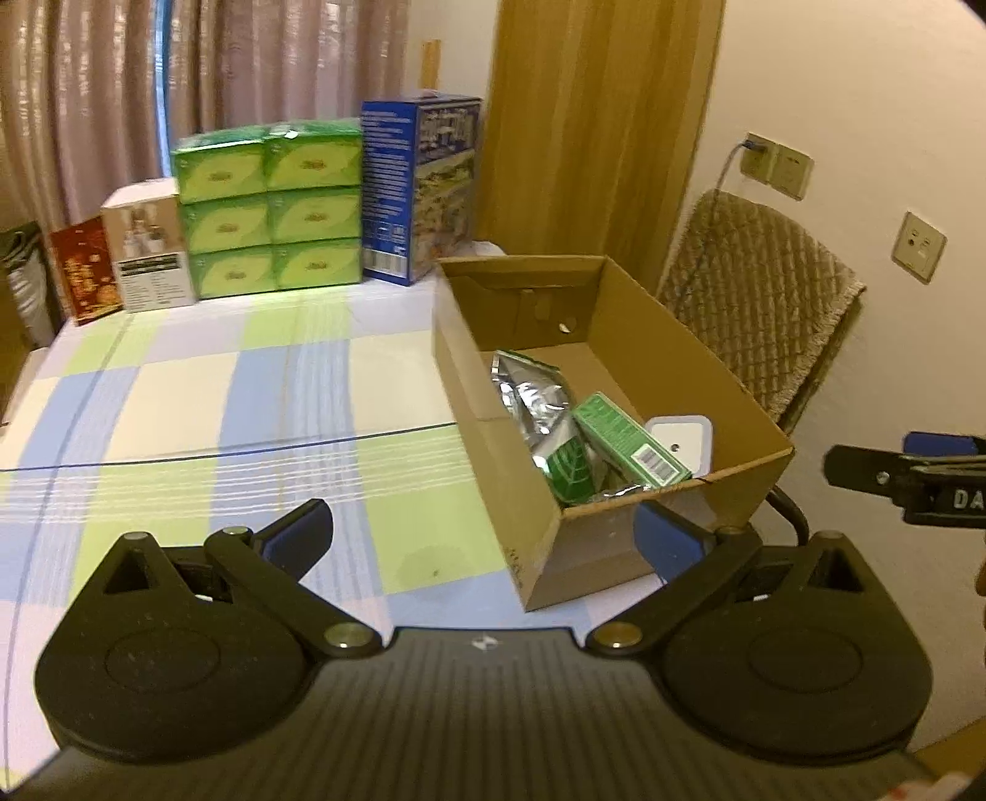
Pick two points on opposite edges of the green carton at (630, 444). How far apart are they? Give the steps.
Actual size ~ 3.7 cm
Endpoints: (612, 464), (646, 429)
Size in the image = sqrt((646 - 612)**2 + (464 - 429)**2) = 49 px
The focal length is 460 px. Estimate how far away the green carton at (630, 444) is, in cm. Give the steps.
Depth = focal length * actual size / size in the image = 460 * 3.7 / 49 = 34.7 cm
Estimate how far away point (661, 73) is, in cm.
70.6
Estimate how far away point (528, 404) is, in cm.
39.0
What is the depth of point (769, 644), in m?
0.050
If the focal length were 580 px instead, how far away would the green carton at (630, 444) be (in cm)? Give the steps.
Depth = focal length * actual size / size in the image = 580 * 3.7 / 49 = 43.8 cm
